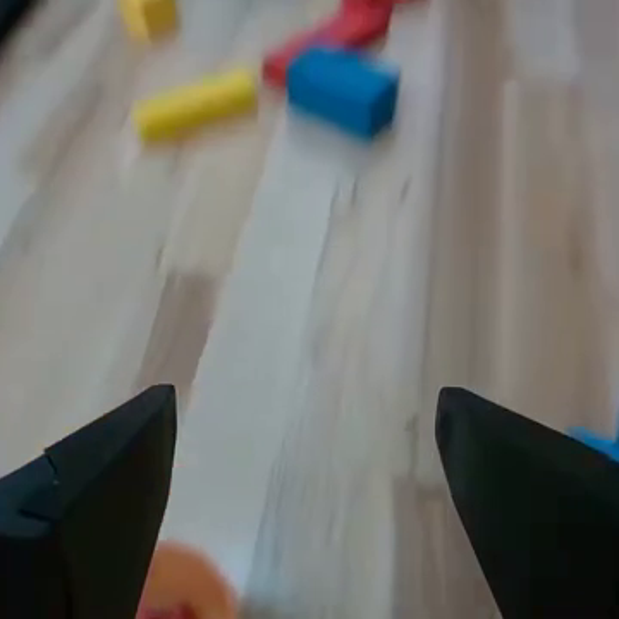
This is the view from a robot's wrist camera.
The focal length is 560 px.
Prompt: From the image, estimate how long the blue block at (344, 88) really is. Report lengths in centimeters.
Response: 6.6 cm

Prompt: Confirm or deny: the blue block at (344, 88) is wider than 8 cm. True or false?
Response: False

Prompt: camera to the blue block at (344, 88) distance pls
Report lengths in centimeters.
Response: 30.9 cm

